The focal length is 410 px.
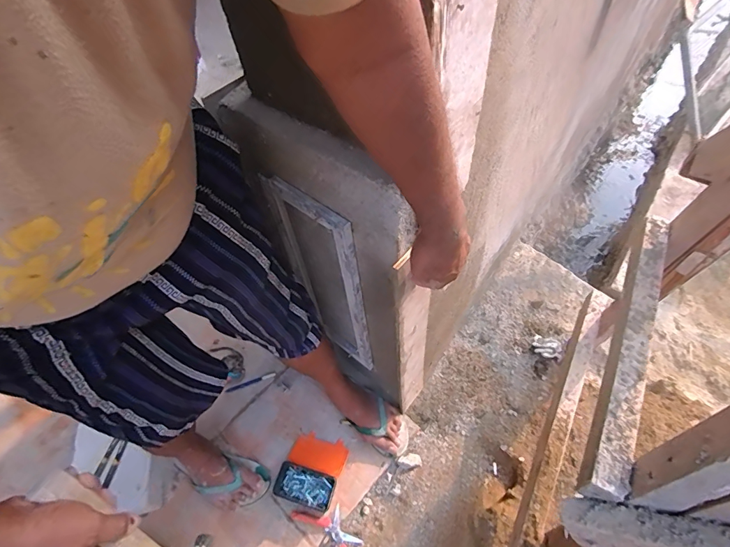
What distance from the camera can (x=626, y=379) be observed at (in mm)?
552

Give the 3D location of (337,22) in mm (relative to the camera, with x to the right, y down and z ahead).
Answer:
(-19, -168, 273)

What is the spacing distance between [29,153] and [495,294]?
1302 mm

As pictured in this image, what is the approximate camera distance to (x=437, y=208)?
42.3 cm

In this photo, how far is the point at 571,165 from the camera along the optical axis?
1.737 meters

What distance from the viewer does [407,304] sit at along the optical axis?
69.5cm

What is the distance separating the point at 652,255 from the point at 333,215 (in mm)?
534

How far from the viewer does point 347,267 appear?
691 mm

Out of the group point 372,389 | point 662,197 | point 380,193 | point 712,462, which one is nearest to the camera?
point 712,462

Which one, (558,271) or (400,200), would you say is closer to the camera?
(400,200)

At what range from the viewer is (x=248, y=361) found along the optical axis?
122.2 cm

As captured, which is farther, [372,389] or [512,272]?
[512,272]

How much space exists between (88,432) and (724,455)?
1.398m

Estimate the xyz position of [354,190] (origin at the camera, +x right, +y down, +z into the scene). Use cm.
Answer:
(-1.4, -11.2, 54.9)

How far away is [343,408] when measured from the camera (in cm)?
105.0

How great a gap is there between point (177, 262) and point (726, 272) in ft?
6.223

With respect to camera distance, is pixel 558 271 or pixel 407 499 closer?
pixel 407 499

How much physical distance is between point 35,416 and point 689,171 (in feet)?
5.705

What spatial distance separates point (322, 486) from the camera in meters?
0.998

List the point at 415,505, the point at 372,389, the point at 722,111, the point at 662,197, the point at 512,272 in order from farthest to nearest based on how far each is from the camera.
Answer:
the point at 722,111
the point at 662,197
the point at 512,272
the point at 372,389
the point at 415,505

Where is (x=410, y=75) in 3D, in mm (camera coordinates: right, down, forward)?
(34, -146, 300)

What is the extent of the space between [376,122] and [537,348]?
1.093 m

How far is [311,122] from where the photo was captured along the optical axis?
22.97 inches
